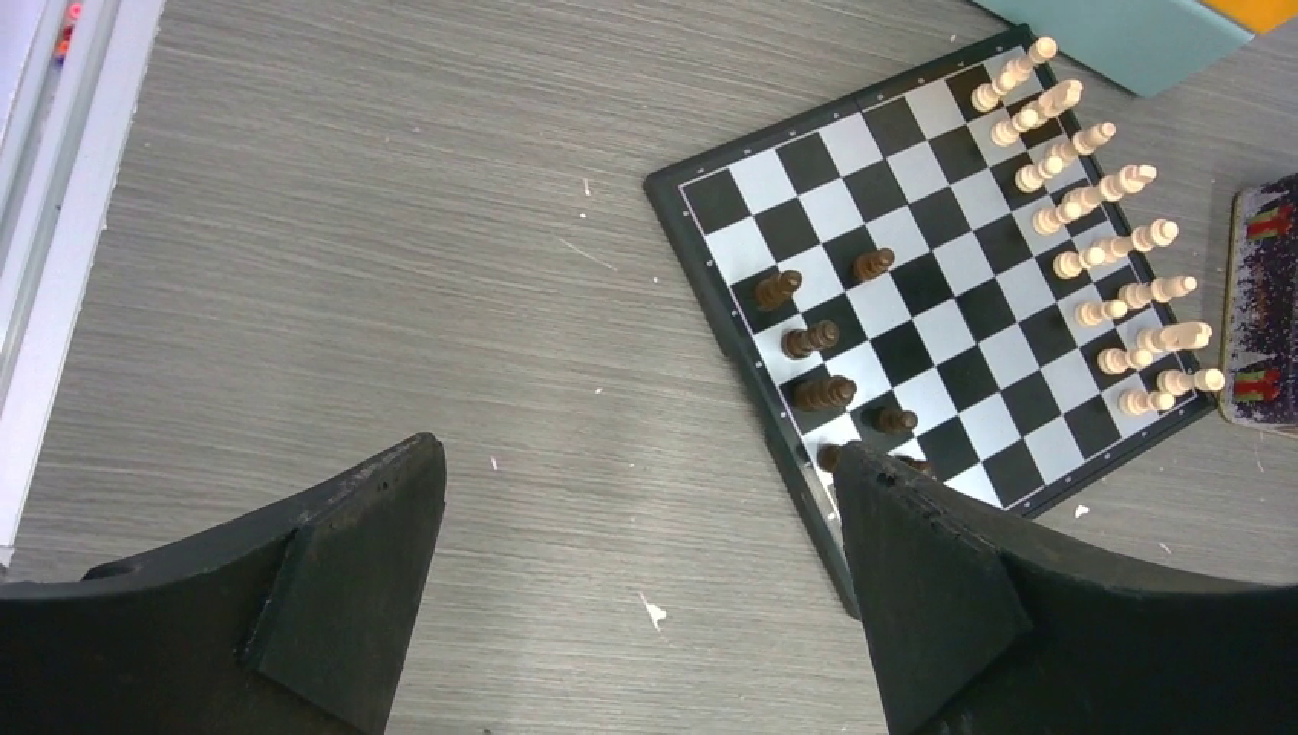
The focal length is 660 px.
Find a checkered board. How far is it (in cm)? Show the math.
Position in the image: (880, 172)
Opposite edges: (836, 103), (1035, 513)
Span in pixels = √((1035 - 836)² + (513 - 103)²) = 456 px
Actual span ≈ 27.4 cm
Depth = focal length · actual span / span in pixels = 660 · 27.4 / 456 = 39.7 cm
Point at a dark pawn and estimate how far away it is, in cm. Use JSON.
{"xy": [776, 287], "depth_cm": 34.9}
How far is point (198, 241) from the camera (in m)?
0.347
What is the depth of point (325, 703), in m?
0.094
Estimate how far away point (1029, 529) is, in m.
0.092
